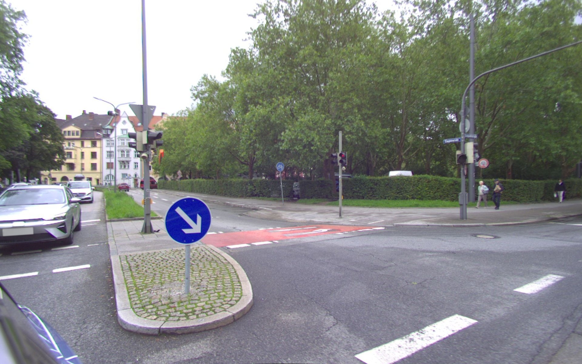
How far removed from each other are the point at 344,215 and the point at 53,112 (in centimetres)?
6703

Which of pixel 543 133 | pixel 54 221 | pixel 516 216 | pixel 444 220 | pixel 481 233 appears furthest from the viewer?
pixel 543 133

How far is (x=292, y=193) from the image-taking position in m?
26.3

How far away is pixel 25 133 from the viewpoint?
23430 millimetres

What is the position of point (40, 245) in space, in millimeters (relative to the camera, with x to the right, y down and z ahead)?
(-6151, 1560, 7570)

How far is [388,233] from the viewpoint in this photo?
985cm

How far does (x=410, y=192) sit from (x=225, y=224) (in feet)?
48.6

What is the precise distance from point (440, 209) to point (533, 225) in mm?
5670

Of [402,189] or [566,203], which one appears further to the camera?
[566,203]

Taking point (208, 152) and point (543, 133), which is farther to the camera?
point (208, 152)

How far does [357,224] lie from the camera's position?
11985 mm

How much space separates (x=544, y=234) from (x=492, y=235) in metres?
1.72

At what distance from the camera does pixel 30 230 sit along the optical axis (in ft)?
23.0

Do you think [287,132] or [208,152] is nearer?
[287,132]

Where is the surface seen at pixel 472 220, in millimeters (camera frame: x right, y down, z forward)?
(7582, 1587, 12355)

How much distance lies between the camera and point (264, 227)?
1126cm

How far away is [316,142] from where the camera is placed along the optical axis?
685 inches

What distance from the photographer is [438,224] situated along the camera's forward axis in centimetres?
1134

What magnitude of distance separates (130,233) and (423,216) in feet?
39.6

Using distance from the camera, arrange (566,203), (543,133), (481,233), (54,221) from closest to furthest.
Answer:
(54,221) → (481,233) → (543,133) → (566,203)

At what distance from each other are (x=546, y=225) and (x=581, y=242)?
4422mm

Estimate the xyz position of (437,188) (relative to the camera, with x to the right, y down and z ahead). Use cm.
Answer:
(1063, 52, 2128)

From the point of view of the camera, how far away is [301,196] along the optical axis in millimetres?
25482
